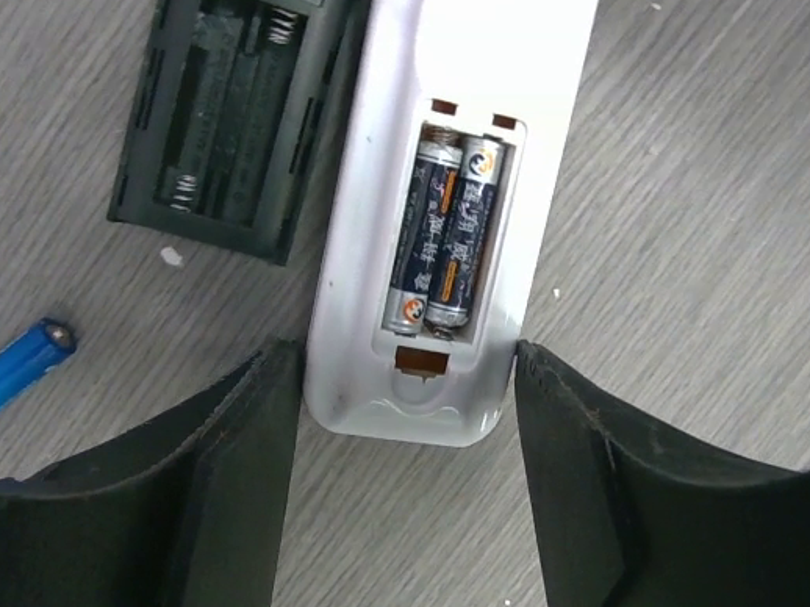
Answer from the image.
Please report the distance between the fingertips and the blue battery near <47, 343>.
Answer:
81mm, roughly.
